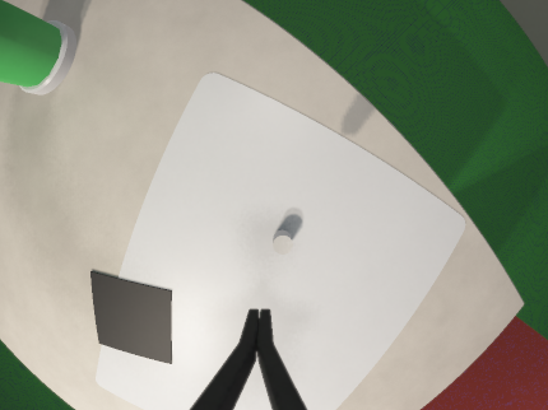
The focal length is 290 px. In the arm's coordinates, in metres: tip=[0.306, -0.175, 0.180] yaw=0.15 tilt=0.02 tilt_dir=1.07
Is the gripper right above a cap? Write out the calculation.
Cap: pixel (282, 242)
Going straight down, the gripper lands at: (265, 246)
Error right in the image ~ 0.016 m
Error up in the image ~ 0.010 m
Image right, in the arm's axes = (cos(yaw), sin(yaw)) = (cos(0.15), sin(0.15)) = (0.989, 0.149)
Image up, in the arm's axes = (-sin(yaw), cos(yaw)) = (-0.149, 0.989)
Move = error right * image right + error up * image up = 0.016 * (0.989, 0.149) + 0.010 * (-0.149, 0.989) = (0.014, 0.012) m
New position = tip + move = (0.306, -0.175) + (0.014, 0.012) = (0.320, -0.163) m
Length of the move = sqrt(0.014**2 + 0.012**2) = 0.018 m
Lined up (within 0.02 m)? 0.018 < 0.02, so yes
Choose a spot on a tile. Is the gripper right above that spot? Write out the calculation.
Tile: pixel (133, 317)
Going straight down, the gripper lands at: (265, 246)
Error right in the image ~ -0.156 m
Error up in the image ~ -0.087 m
Image right, in the arm's axes = (cos(yaw), sin(yaw)) = (cos(0.15), sin(0.15)) = (0.989, 0.149)
Image up, in the arm's axes = (-sin(yaw), cos(yaw)) = (-0.149, 0.989)
Move = error right * image right + error up * image up = -0.156 * (0.989, 0.149) + (-0.087) * (-0.149, 0.989) = (-0.141, -0.109) m
New position = tip + move = (0.306, -0.175) + (-0.141, -0.109) = (0.165, -0.284) m
Length of the move = sqrt((-0.141)**2 + (-0.109)**2) = 0.178 m
Lined up (within 0.02 m)? 0.178 >= 0.02, so no
